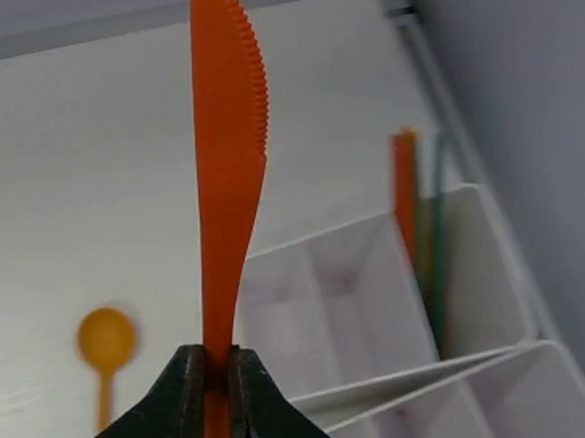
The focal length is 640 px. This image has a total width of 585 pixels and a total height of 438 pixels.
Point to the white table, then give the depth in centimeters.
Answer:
(28, 131), 49.6 centimeters

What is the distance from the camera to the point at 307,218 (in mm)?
497

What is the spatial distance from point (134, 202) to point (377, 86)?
0.229m

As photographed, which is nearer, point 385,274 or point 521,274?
point 385,274

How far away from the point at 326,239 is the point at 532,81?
230 millimetres

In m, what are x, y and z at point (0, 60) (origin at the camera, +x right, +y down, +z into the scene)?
(-0.246, -0.135, 0.521)

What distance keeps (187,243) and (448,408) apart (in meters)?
0.219

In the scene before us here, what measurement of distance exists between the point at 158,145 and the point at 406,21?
10.50 inches

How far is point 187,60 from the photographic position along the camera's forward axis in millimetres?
545

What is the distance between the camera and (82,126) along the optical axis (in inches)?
19.85

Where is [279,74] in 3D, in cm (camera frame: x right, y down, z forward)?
(-1.2, -12.1, 55.1)

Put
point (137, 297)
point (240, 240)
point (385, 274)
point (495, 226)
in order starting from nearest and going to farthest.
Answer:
point (240, 240), point (495, 226), point (385, 274), point (137, 297)

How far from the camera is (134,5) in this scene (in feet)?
1.846

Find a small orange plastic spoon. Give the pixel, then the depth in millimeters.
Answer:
(103, 340), 425 millimeters

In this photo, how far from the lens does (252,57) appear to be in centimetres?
10.7

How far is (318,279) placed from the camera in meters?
0.457

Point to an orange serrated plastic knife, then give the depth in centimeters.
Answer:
[229,131], 10.9 centimeters

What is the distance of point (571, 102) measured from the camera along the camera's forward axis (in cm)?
48.0

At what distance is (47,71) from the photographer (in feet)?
1.713

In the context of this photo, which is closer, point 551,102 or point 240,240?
point 240,240

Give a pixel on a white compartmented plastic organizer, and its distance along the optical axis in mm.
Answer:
(350, 252), 420 mm
